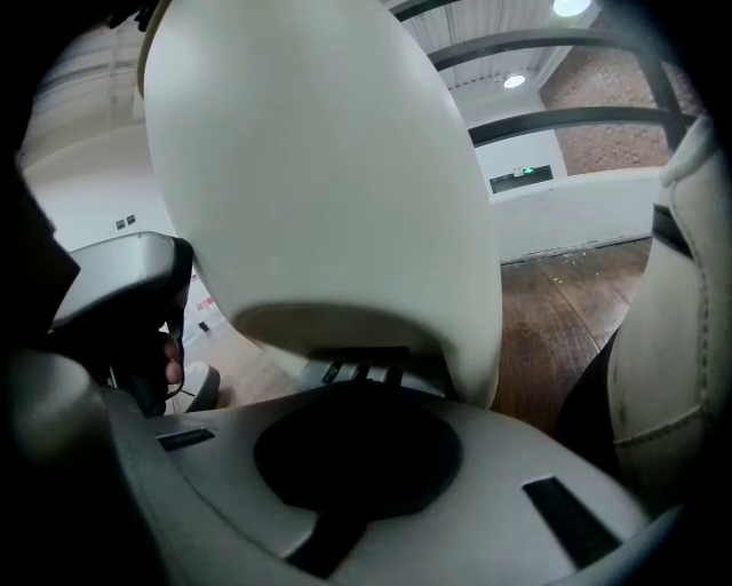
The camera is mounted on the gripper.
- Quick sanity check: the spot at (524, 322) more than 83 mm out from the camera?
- yep
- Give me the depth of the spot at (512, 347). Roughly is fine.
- approximately 122 mm
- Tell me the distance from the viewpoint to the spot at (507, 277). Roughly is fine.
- approximately 217 mm
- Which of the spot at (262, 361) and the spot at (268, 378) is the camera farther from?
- the spot at (262, 361)
